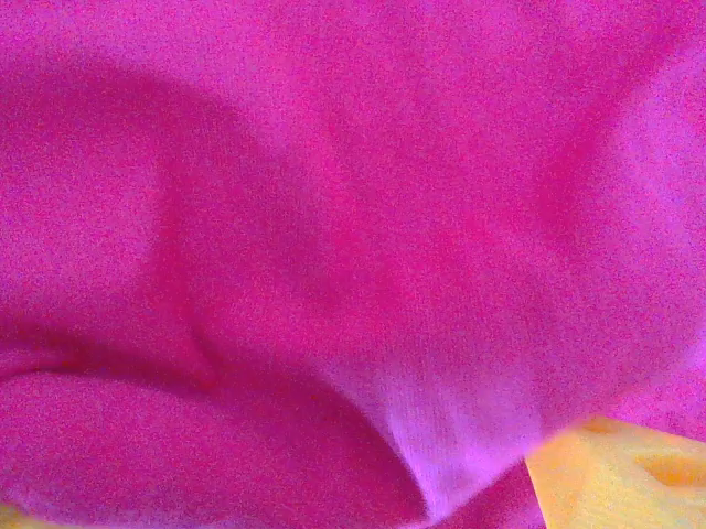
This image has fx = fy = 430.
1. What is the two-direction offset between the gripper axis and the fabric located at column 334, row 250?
Move 0.1in left and 1.2in up.
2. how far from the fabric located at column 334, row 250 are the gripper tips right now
Something like 1.6in.
